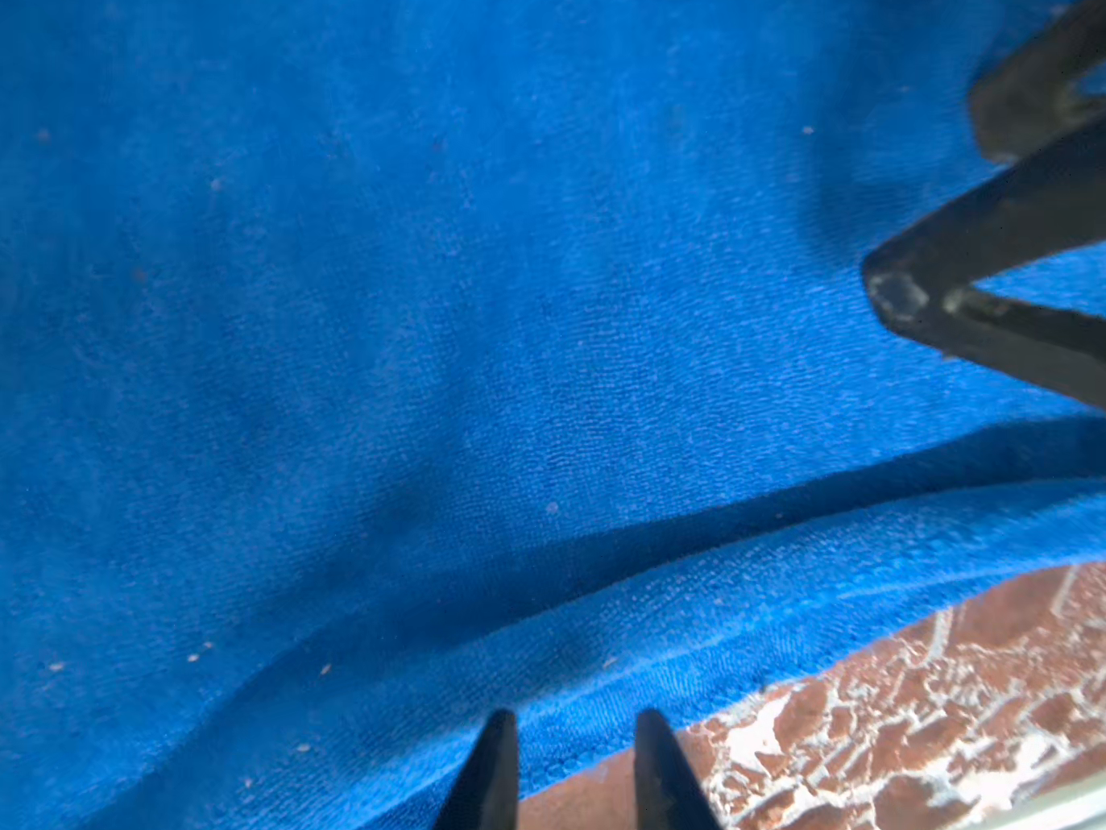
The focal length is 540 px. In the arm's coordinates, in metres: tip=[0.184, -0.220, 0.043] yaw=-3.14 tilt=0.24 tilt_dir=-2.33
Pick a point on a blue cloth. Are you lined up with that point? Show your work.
Blue cloth: at (362, 387)
Spot straight below the gripper: (559, 682)
Error right in the image ≈ -0.034 m
Error up in the image ≈ 0.054 m
Image right, in the arm's axes = (cos(yaw), sin(yaw)) = (cos(-3.14), sin(-3.14)) = (-1.000, -0.002)
Image up, in the arm's axes = (-sin(yaw), cos(yaw)) = (0.002, -1.000)
Move = error right · image right + error up · image up = -0.034 · (-1.000, -0.002) + 0.054 · (0.002, -1.000) = (0.034, -0.054) m
Goal = tip + move = (0.184, -0.220) + (0.034, -0.054) = (0.218, -0.274) m
Distance to move = √(0.034² + (-0.054)²) = 0.064 m
Lined up (within 0.02 m)? 0.064 ≥ 0.02, so no
